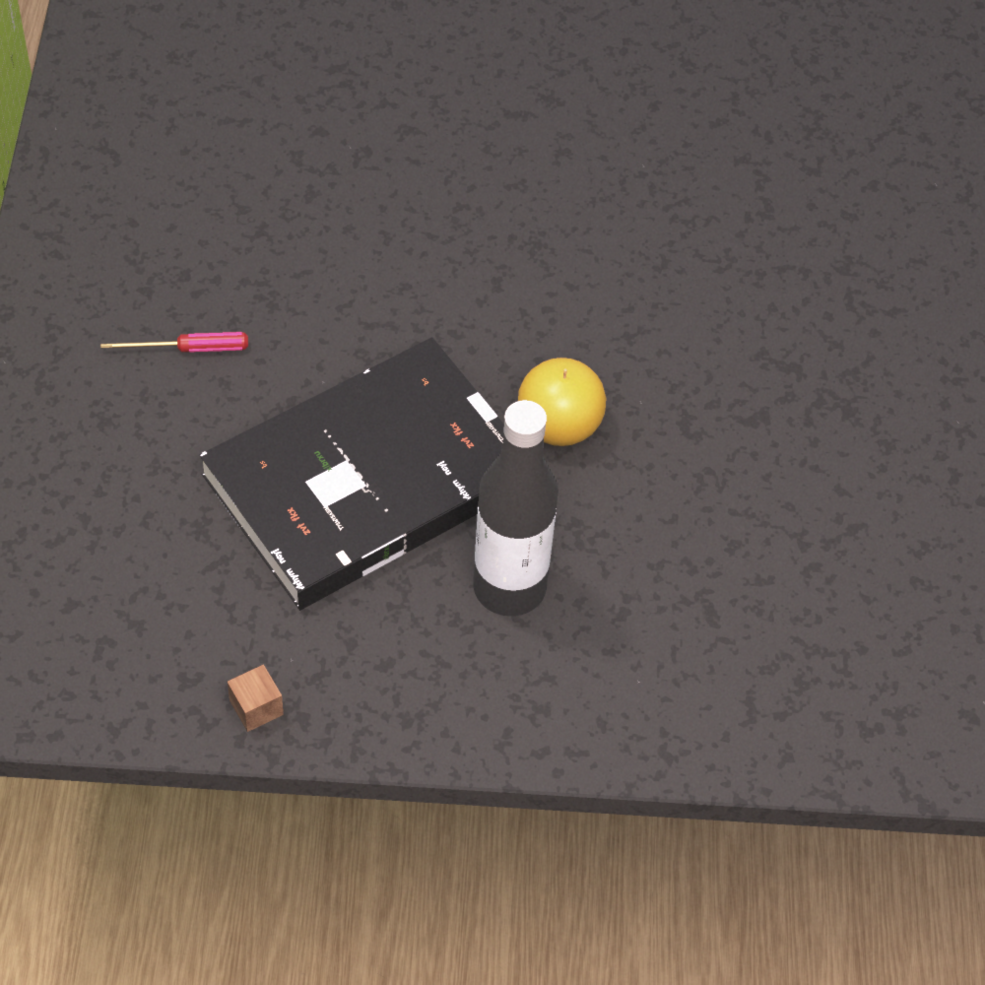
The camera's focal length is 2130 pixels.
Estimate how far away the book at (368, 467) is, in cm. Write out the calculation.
True span ≈ 23.1 cm
Edge pixels: (245, 534), (486, 404)
Apparent span = sqrt((486 - 245)^2 + (534 - 404)^2) = 274 px
Distance from the camera = focal length * true span / apparent span = 2130 * 23.1 / 274 = 179.6 cm
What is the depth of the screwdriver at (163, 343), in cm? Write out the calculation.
True span ≈ 12.6 cm
Edge pixels: (100, 346), (247, 340)
Apparent span = sqrt((247 - 100)^2 + (346 - 340)^2) = 147 px
Distance from the camera = focal length * true span / apparent span = 2130 * 12.6 / 147 = 182.6 cm
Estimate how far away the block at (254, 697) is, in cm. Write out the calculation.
True span ≈ 4.0 cm
Edge pixels: (244, 674), (266, 721)
Apparent span = sqrt((266 - 244)^2 + (721 - 674)^2) = 52 px
Distance from the camera = focal length * true span / apparent span = 2130 * 4.0 / 52 = 163.8 cm
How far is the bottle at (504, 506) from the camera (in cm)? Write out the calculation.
True span ≈ 5.8 cm
Edge pixels: (478, 504), (555, 512)
Apparent span = sqrt((555 - 478)^2 + (512 - 504)^2) = 77 px
Distance from the camera = focal length * true span / apparent span = 2130 * 5.8 / 77 = 160.4 cm
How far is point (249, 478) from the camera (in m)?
1.746
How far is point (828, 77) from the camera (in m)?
2.071
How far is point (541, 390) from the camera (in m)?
1.766
